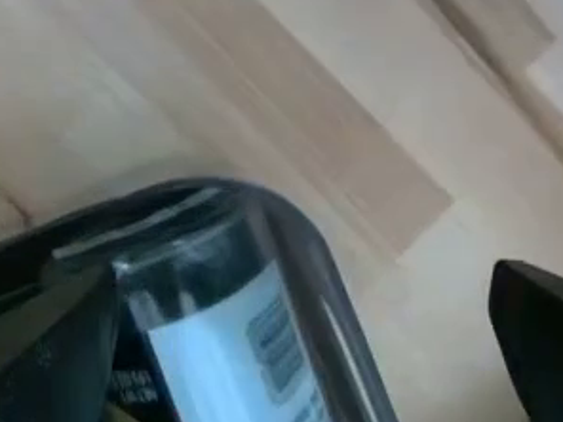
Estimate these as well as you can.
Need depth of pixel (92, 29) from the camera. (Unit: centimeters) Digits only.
17.6
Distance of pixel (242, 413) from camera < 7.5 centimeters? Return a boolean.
False
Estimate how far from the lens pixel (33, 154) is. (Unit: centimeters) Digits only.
18.2
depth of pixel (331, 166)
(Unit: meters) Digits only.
0.196
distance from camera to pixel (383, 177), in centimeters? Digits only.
19.9
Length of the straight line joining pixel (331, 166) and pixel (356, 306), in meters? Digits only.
0.048
